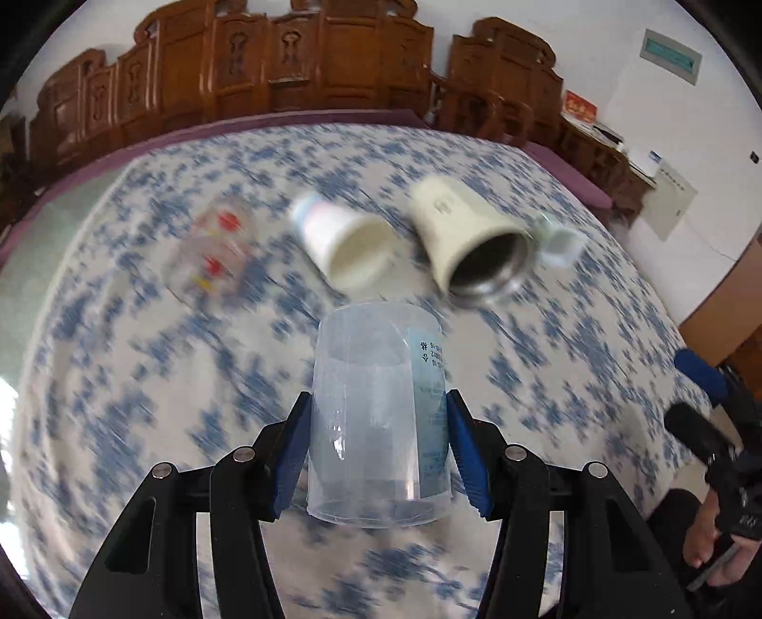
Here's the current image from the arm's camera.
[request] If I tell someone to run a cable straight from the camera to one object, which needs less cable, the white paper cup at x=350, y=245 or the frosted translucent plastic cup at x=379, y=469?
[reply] the frosted translucent plastic cup
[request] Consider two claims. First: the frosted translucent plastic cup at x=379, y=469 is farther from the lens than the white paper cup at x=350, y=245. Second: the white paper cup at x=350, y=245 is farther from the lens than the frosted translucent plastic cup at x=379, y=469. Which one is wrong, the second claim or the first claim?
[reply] the first claim
